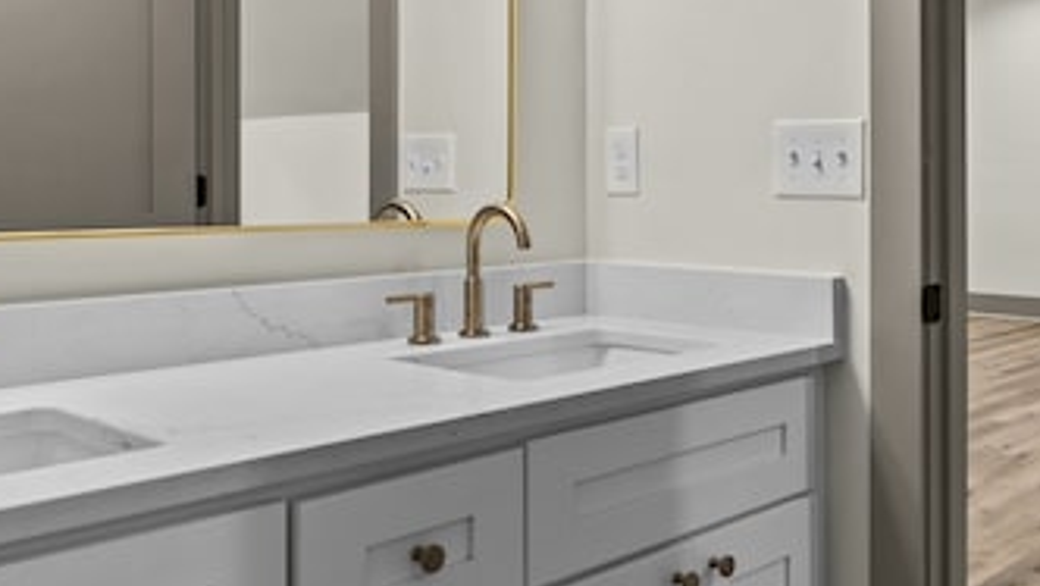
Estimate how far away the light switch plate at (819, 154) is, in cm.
181.5
